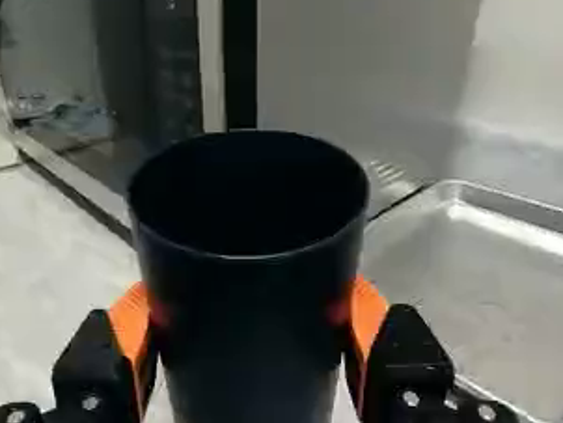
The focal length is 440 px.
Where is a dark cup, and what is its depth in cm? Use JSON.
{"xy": [248, 218], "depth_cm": 19.1}
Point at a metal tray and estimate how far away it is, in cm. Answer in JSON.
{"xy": [534, 293], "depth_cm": 40.6}
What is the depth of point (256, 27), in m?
0.276
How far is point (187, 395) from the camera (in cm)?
15.0
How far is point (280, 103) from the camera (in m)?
0.314
